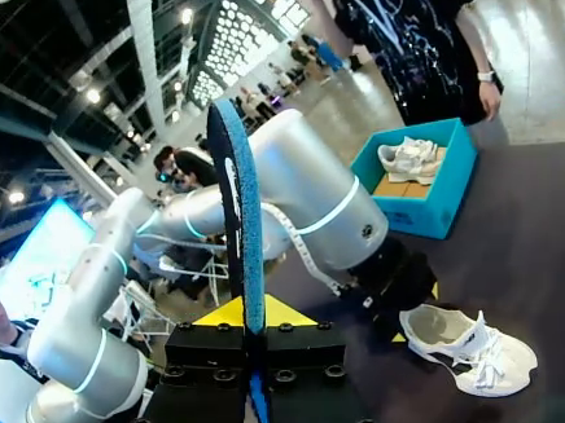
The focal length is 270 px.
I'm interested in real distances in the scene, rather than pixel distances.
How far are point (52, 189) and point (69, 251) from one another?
5.785 meters

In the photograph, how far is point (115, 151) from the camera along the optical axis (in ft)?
21.110

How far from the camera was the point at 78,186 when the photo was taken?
5.633m

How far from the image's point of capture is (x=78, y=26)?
314.1cm

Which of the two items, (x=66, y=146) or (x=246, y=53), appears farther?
(x=246, y=53)

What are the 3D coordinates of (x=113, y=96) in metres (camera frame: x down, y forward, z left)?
(-3.043, 5.753, 4.442)

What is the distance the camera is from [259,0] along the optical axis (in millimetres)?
5642

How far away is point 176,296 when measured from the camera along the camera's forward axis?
4.006m

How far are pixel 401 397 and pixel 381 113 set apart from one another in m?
3.448

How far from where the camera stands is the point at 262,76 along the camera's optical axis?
22.012 feet

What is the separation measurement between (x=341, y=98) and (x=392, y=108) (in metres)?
1.987

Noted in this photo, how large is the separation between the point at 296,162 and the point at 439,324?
0.413 meters

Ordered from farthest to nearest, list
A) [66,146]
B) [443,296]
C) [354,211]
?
[66,146] → [443,296] → [354,211]

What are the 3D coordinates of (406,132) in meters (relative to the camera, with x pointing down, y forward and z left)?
(-0.245, 0.783, -0.400)

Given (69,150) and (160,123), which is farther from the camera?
(160,123)

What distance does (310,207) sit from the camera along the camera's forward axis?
279 mm

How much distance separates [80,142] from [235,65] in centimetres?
477.8

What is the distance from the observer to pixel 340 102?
4.758m

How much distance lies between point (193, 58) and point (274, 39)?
235.2 centimetres

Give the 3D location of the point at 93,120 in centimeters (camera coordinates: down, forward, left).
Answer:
(-246.3, 589.4, 514.7)

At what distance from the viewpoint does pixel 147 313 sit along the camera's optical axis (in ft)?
11.461

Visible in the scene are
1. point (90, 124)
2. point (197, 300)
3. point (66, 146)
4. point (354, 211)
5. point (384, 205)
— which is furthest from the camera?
point (90, 124)
